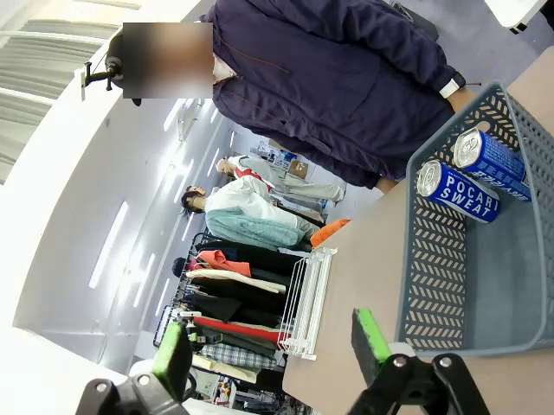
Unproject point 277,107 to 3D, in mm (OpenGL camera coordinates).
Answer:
(11, 238, -658)

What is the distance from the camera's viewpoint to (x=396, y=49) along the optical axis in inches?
20.38

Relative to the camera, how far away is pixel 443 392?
3.31 inches

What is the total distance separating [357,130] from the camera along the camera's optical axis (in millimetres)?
640

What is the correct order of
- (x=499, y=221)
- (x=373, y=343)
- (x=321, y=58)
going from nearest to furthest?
(x=373, y=343), (x=499, y=221), (x=321, y=58)

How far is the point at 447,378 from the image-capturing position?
83 mm

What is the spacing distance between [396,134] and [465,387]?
0.63 meters

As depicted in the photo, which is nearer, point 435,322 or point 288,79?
point 435,322

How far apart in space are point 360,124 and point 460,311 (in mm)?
417

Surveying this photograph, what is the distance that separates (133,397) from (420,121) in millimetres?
684

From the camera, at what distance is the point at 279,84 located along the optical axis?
61.2cm

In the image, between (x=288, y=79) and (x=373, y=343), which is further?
(x=288, y=79)

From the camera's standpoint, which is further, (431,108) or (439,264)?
(431,108)

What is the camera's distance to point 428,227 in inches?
18.08

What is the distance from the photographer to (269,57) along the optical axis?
1.904ft

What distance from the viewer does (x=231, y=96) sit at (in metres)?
0.68

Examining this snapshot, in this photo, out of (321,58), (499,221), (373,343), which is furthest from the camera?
(321,58)

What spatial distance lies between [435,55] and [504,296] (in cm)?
46.1

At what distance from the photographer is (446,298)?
42.3 centimetres

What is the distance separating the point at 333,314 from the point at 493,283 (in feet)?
1.87

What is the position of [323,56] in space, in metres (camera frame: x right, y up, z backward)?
(0.100, 0.315, -0.559)

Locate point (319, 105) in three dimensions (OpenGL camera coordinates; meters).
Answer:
(0.098, 0.233, -0.622)

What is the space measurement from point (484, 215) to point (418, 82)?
31.4cm
